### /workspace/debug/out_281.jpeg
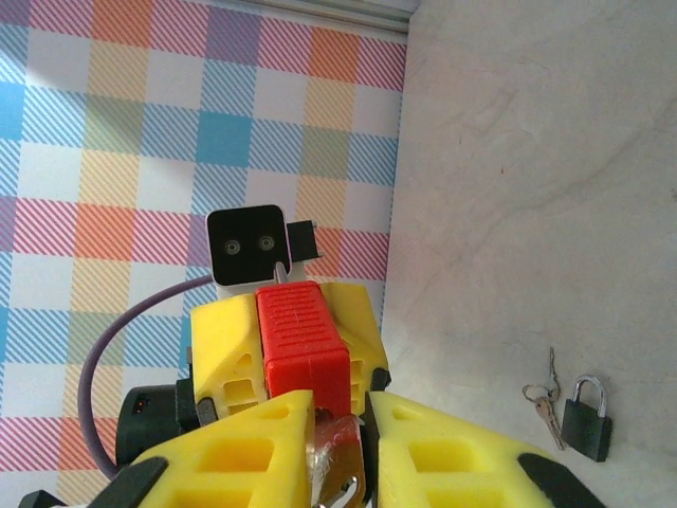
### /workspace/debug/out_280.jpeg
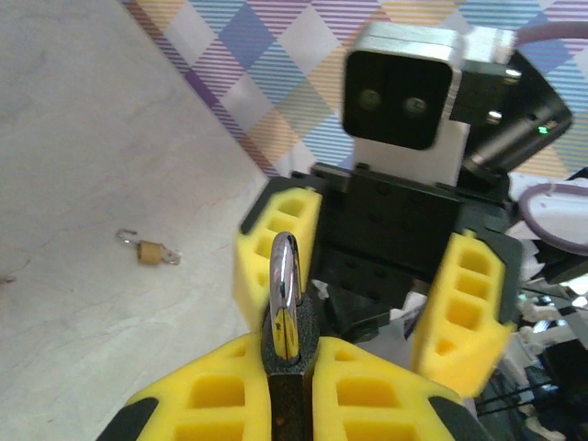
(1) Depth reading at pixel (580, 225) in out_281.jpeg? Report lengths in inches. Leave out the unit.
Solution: 12.0
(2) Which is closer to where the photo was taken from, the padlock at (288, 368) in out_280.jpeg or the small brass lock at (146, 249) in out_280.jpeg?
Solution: padlock
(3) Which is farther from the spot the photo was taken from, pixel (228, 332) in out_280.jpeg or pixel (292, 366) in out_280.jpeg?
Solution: pixel (228, 332) in out_280.jpeg
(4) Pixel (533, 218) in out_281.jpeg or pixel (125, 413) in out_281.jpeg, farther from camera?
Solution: pixel (533, 218) in out_281.jpeg
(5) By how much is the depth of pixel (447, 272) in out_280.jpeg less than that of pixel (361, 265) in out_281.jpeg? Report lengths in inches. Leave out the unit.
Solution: 24.7
